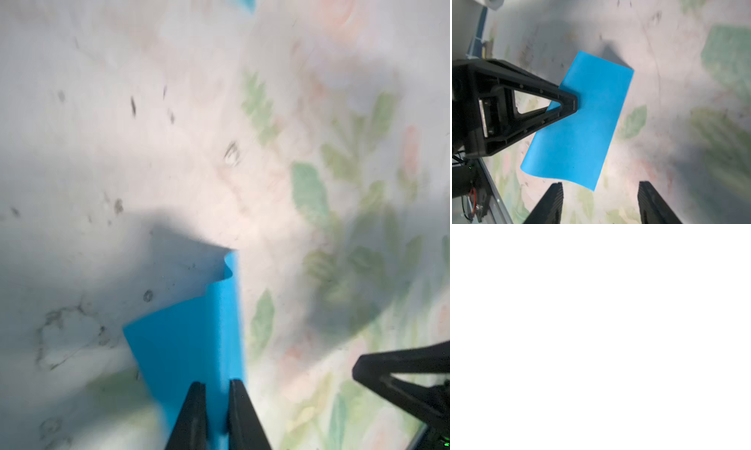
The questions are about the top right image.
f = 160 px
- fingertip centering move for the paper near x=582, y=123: Left: 1.3 cm, up: 0.5 cm.
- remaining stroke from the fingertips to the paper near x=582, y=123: 5.6 cm.
